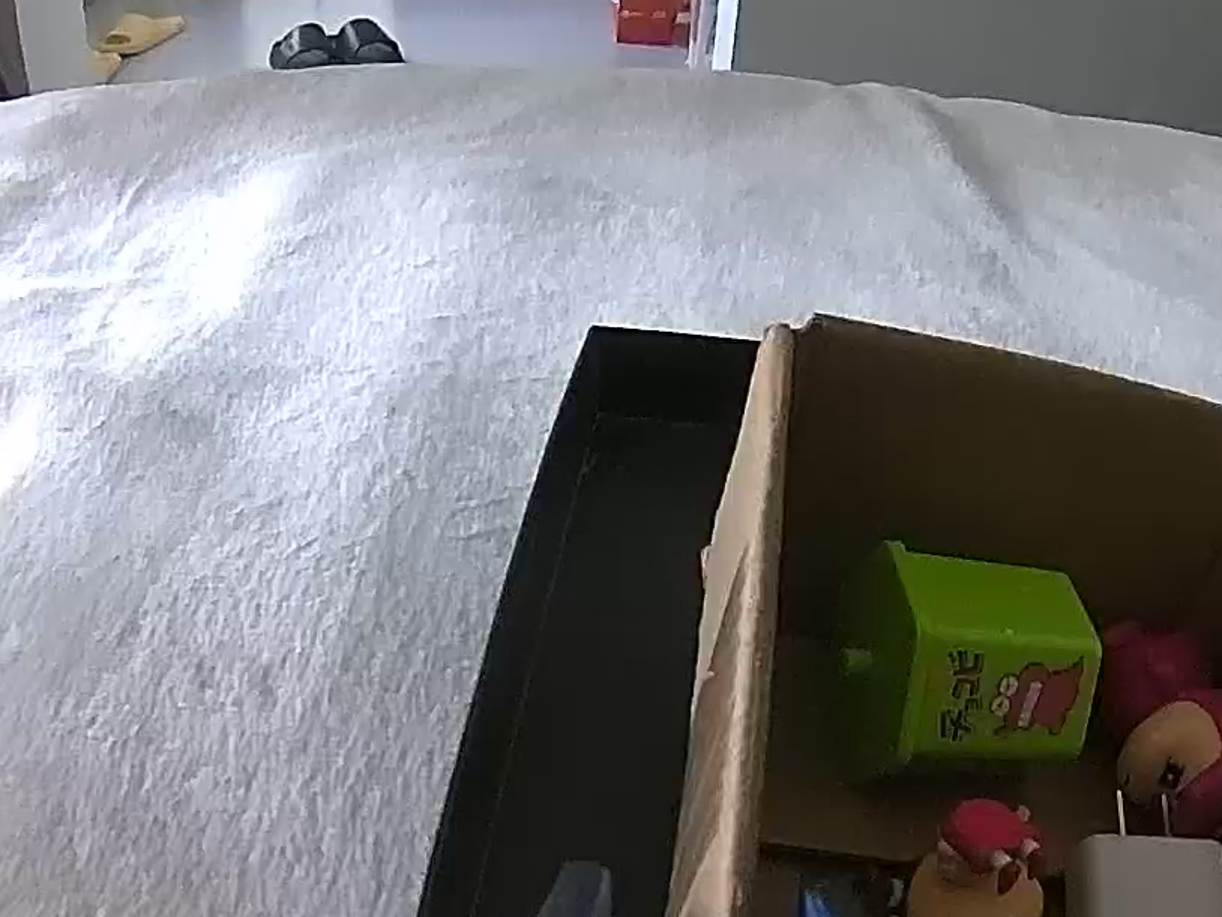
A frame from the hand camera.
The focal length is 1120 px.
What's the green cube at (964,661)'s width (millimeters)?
The width across the green cube at (964,661) works out to 60 millimeters.

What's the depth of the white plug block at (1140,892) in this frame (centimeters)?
Along the camera's viewing axis, the white plug block at (1140,892) is 23.0 centimeters out.

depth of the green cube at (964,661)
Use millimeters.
In camera coordinates, the green cube at (964,661) has a depth of 236 millimeters.

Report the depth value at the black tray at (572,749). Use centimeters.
The black tray at (572,749) is at a depth of 27.5 centimeters.

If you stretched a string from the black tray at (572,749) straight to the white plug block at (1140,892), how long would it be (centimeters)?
A straight line from the black tray at (572,749) to the white plug block at (1140,892) would be 14.0 centimeters long.

